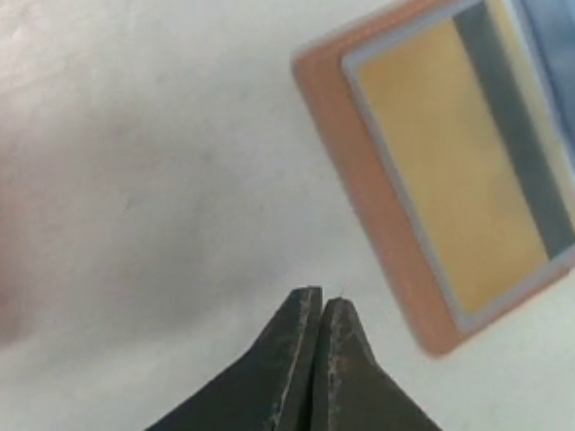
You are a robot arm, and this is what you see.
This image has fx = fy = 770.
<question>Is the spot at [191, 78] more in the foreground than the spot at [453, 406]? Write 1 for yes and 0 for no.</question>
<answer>1</answer>
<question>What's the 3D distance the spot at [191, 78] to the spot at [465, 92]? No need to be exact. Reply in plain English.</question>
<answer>Straight line: 8 cm.</answer>
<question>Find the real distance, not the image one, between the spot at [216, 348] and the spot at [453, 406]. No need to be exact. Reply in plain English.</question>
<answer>About 8 cm apart.</answer>
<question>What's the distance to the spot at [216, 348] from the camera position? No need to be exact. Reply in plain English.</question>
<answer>22 cm from the camera.</answer>
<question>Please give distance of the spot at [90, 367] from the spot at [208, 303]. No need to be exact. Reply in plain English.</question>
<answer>Estimated: 4 cm.</answer>
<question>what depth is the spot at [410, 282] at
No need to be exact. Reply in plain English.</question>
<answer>24 cm, roughly.</answer>
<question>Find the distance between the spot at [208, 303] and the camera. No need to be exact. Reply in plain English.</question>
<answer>Depth: 22 cm.</answer>
